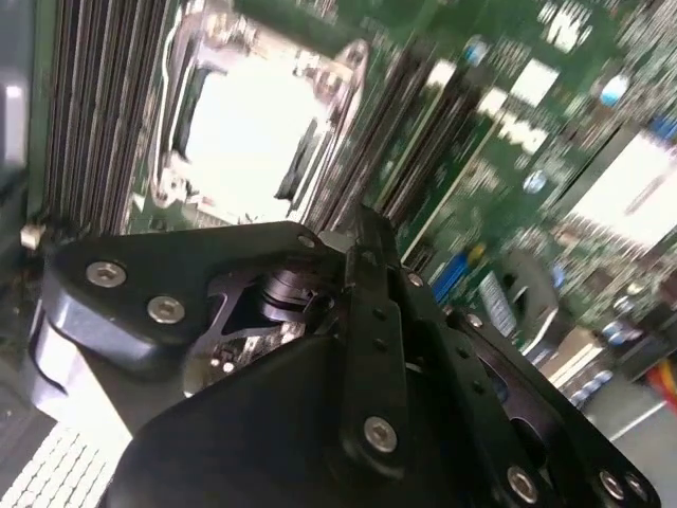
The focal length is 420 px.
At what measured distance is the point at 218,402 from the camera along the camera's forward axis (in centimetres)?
6.6

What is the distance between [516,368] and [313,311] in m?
0.056

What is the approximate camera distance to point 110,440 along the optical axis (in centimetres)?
7.0

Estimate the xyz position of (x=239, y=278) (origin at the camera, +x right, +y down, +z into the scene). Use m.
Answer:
(-0.023, 0.007, 0.100)

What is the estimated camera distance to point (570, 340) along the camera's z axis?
21.9 centimetres

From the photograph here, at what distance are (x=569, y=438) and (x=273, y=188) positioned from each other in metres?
0.142

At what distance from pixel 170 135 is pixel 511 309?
155 millimetres

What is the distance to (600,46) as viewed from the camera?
0.501 ft

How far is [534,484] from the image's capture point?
0.220 ft

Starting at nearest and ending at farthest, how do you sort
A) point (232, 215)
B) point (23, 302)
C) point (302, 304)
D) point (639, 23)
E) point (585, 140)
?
point (302, 304) → point (639, 23) → point (585, 140) → point (232, 215) → point (23, 302)

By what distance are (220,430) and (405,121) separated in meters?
0.142

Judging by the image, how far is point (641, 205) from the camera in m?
0.171

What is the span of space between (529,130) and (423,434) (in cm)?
14.0

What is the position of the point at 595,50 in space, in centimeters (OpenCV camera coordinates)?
(9.6, -7.4, 15.3)

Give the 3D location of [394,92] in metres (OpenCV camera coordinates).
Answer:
(0.022, -0.062, 0.165)

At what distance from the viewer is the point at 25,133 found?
0.186 metres

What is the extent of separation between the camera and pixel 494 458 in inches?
2.71

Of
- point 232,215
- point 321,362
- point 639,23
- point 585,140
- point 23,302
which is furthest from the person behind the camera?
point 23,302

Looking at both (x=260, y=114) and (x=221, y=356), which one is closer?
(x=260, y=114)

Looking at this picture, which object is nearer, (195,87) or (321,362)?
(321,362)

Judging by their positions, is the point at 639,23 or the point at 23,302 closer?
the point at 639,23

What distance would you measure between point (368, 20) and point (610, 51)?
0.090m

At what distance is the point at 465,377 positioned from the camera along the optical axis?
8.8 cm
